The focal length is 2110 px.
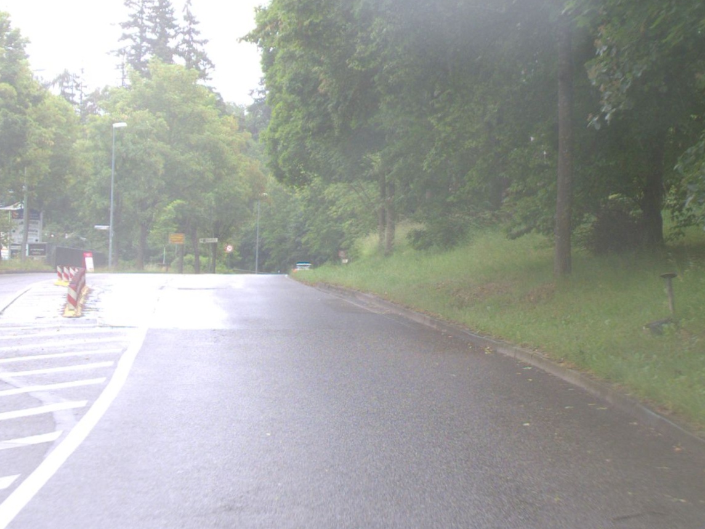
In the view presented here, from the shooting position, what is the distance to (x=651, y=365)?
16.6 m

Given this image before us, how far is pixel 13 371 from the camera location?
18227 mm

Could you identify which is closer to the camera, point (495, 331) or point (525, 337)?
point (525, 337)

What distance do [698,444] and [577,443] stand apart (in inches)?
30.5

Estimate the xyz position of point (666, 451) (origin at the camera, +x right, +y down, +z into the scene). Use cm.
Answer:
(193, 114, 1297)

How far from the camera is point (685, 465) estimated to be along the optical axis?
1211cm

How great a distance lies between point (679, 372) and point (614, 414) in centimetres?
133

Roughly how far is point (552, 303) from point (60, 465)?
1532 cm

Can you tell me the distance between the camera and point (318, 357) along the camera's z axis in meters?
20.4

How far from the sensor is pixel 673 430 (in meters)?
13.7

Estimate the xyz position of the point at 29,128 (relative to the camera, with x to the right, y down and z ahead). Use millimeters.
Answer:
(-11414, -4787, 74619)

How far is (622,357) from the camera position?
17.4 m

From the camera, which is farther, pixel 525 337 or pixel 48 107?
pixel 48 107

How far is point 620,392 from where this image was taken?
16128 mm

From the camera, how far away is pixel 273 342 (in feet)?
74.1

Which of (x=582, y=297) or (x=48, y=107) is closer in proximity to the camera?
(x=582, y=297)

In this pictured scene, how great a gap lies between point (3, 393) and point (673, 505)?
6.89m

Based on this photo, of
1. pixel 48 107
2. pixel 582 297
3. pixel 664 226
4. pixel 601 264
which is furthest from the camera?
pixel 48 107

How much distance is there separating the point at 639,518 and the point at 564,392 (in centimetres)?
676

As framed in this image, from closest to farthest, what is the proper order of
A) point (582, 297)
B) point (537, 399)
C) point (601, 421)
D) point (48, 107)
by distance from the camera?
point (601, 421) → point (537, 399) → point (582, 297) → point (48, 107)

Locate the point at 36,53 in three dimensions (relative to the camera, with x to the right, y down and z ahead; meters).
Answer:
(-11.27, -7.46, 75.06)

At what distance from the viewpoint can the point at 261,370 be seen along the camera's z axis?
60.7 ft

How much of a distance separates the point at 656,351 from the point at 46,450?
705 centimetres
